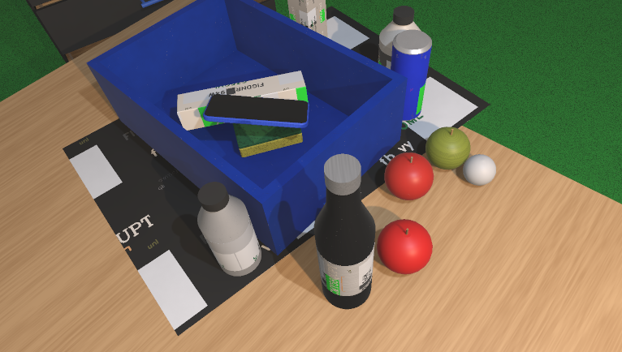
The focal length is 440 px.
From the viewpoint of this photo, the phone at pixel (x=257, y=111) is 62.6 centimetres away.
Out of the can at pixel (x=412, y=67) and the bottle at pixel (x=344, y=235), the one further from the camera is the can.
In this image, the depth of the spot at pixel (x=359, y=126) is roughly 55.2 centimetres.
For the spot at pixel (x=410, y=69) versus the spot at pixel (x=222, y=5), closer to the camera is the spot at pixel (x=410, y=69).
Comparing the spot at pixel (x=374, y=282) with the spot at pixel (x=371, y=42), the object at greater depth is the spot at pixel (x=371, y=42).
